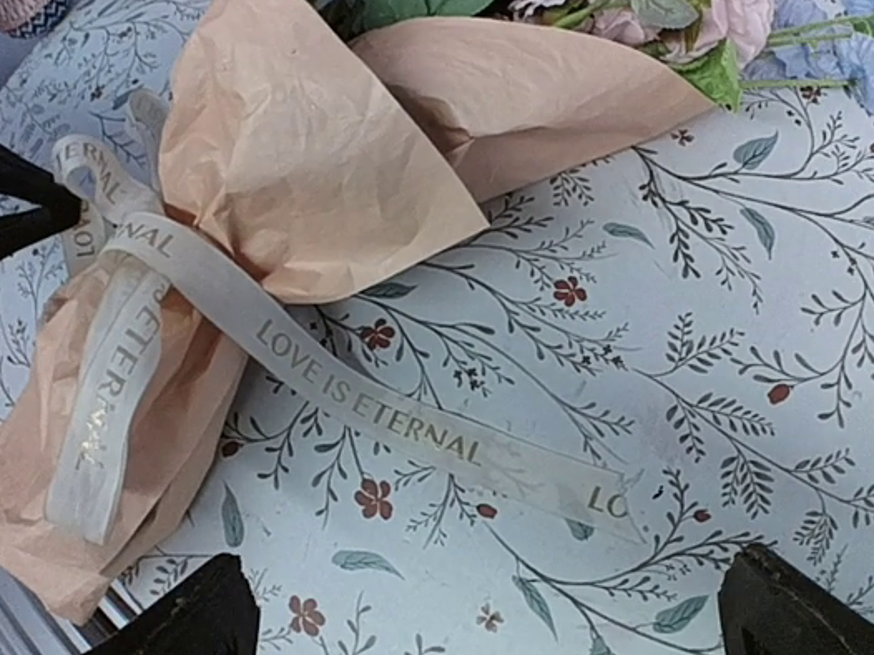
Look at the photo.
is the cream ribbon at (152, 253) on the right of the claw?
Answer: No.
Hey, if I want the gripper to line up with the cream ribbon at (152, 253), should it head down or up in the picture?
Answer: Up.
